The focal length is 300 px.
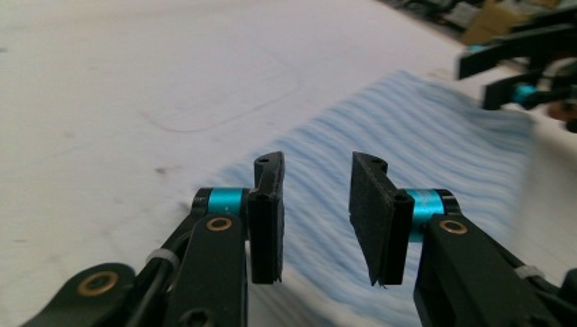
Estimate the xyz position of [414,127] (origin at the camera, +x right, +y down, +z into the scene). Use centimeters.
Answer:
(11.4, -3.3, 26.7)

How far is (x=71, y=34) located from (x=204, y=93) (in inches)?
4.81

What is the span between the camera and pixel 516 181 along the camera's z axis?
24.7 centimetres

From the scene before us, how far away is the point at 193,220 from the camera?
0.262 feet

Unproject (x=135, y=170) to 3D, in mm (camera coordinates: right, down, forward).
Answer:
(-84, 4, 162)

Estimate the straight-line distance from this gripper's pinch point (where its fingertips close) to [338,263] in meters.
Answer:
0.062

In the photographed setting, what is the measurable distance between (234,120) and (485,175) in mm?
207

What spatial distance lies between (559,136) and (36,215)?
468 mm

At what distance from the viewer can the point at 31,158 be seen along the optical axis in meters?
0.152

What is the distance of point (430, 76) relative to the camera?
1.175ft

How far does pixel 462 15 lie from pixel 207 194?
3545mm

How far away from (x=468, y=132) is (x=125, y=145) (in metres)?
0.289

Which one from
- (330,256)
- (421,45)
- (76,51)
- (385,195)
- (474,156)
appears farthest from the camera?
(421,45)

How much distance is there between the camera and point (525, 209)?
0.738ft

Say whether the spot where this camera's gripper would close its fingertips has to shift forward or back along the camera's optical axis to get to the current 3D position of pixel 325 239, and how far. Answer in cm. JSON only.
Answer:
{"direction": "forward", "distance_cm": 4.9}

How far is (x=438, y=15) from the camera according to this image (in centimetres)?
300.6

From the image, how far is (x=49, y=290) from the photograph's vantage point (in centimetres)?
11.5

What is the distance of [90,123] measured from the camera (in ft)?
0.584

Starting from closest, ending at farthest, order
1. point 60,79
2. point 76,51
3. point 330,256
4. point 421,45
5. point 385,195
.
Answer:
point 385,195 < point 330,256 < point 60,79 < point 76,51 < point 421,45

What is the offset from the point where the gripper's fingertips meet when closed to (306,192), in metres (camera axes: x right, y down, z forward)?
(0.001, 0.010, 0.066)

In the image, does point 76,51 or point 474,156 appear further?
point 474,156

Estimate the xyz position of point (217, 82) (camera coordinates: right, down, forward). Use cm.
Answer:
(-5.8, -6.6, 24.0)

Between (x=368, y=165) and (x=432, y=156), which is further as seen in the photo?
(x=432, y=156)

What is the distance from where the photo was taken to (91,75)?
0.208m

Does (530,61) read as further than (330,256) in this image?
Yes

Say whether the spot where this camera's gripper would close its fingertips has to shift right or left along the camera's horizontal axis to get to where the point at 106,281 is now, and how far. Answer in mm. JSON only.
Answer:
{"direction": "left", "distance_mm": 44}
